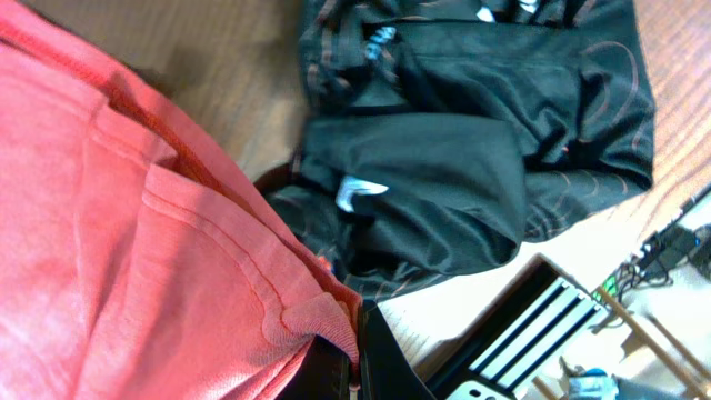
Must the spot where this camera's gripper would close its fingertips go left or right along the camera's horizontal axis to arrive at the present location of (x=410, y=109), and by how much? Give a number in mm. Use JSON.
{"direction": "right", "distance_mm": 29}

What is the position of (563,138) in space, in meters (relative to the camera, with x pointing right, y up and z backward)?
(0.126, 0.036, -0.213)

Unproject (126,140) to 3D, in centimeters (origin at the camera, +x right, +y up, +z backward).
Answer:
(-11.0, 2.8, -17.3)

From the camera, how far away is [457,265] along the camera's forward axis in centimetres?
21.2

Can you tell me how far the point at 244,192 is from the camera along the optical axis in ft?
0.563

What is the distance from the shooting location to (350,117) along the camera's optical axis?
0.166 meters

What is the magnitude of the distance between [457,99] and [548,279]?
15.7cm

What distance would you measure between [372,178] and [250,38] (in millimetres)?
105

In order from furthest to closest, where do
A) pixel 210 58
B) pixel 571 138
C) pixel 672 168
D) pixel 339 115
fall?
pixel 672 168, pixel 571 138, pixel 210 58, pixel 339 115

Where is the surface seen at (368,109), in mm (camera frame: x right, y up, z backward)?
(8, 42, -170)

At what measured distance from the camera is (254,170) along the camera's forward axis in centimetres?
22.4

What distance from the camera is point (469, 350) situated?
0.288 m

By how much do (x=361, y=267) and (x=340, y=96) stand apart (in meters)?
0.103

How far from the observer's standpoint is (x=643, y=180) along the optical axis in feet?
0.726

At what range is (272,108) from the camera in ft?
0.696

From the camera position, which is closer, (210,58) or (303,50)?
(303,50)

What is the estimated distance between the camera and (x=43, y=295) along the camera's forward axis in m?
0.176

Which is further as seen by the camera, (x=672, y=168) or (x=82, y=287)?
(x=672, y=168)

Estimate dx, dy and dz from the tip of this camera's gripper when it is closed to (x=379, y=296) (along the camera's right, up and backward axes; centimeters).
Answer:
(1.8, -2.9, -14.2)

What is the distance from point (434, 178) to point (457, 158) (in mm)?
16

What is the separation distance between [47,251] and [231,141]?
0.107 metres

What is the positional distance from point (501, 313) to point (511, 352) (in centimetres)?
3.1

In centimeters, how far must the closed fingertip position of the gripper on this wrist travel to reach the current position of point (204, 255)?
10.2

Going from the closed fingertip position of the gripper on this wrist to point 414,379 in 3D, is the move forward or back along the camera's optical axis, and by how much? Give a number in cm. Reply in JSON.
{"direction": "back", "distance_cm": 3.7}

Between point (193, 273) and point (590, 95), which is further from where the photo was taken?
point (590, 95)

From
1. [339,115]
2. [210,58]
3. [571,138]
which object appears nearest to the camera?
[339,115]

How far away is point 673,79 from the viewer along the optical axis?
9.14 inches
